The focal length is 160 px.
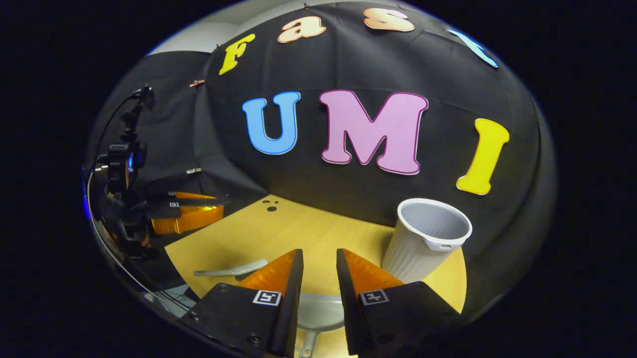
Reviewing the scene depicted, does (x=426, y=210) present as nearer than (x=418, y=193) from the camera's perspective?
Yes

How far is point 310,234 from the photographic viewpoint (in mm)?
636

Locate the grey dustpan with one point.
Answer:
(319,313)

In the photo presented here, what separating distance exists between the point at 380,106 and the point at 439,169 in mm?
320

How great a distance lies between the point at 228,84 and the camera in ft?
2.069

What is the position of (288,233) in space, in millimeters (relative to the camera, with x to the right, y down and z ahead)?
(-132, 245, 634)

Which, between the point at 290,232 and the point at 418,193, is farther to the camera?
the point at 290,232

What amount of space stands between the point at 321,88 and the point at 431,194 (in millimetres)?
603

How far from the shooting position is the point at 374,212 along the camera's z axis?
653mm

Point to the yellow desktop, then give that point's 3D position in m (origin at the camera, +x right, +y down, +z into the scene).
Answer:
(298, 233), at (-0.089, 0.242, 0.639)

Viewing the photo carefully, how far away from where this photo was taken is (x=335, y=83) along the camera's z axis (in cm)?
45.5

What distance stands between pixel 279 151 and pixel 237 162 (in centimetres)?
38.2

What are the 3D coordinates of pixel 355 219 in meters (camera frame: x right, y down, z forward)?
(0.172, 0.198, 0.738)

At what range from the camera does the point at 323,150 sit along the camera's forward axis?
611 mm

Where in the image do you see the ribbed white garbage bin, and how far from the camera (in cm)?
[428, 238], 24.4 cm

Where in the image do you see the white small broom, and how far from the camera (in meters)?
(234, 271), 0.340 meters

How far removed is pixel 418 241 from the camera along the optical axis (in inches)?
10.96

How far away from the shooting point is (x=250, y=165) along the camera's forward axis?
33.60 inches

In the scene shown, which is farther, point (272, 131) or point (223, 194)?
point (223, 194)

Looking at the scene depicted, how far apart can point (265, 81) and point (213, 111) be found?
47.6 centimetres

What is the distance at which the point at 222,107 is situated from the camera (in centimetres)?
72.2
